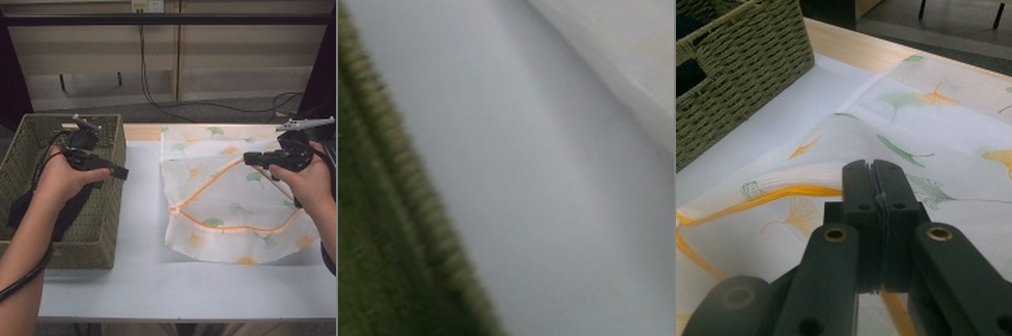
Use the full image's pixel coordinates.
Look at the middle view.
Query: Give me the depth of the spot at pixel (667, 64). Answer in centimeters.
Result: The spot at pixel (667, 64) sits about 30.1 cm away.
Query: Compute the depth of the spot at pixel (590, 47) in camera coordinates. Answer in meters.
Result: Estimated at 0.287 m.
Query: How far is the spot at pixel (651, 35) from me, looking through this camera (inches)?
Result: Looks like 11.9 in.
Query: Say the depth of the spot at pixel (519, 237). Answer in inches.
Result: The spot at pixel (519, 237) sits about 9.9 in away.
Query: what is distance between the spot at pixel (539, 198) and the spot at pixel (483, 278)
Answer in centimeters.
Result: approx 4.7 cm
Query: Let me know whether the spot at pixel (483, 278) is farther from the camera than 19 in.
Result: No
